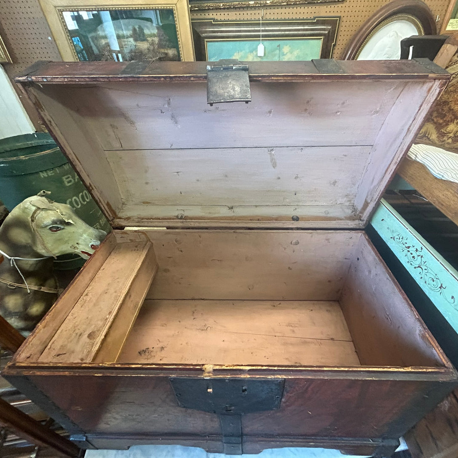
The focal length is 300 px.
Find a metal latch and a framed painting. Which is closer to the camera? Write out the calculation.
Metal latch: pixel (228, 82), depth ≈ 60.4 cm
Framed painting: pixel (266, 34), depth ≈ 115.7 cm
Depths: 60.4 < 115.7
Closer to the camera: metal latch
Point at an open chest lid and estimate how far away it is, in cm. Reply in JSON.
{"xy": [235, 145], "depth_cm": 87.5}
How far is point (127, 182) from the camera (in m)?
0.972
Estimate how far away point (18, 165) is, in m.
1.163
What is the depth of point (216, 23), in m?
1.147
